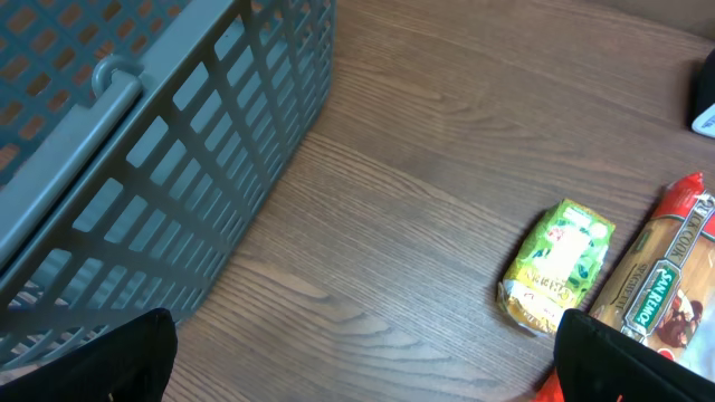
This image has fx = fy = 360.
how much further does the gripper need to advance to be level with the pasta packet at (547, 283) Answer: Roughly 20.5 centimeters.
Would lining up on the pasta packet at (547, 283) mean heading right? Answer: yes
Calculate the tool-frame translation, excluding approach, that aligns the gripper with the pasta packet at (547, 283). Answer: Right by 18.1 centimeters and down by 14.9 centimeters.
